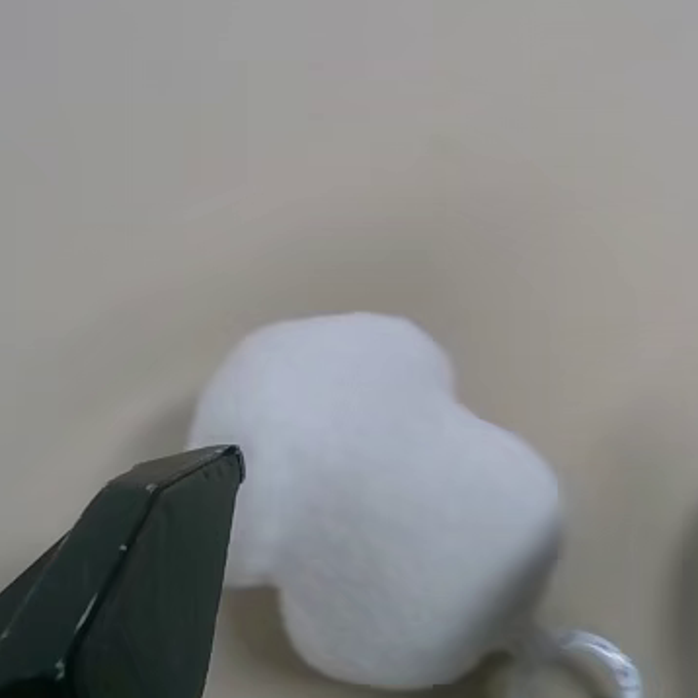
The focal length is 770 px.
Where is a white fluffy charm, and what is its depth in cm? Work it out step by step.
Pixel: (377, 498)
Endpoints: (306, 663), (535, 450)
Size in the image = sqrt((535 - 306)^2 + (663 - 450)^2) = 313 px
True size: about 4.9 cm
Distance from the camera = focal length * true size / size in the image = 770 * 4.9 / 313 = 12.1 cm
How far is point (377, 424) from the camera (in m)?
0.115
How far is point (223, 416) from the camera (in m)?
0.109
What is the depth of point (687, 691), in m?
0.129
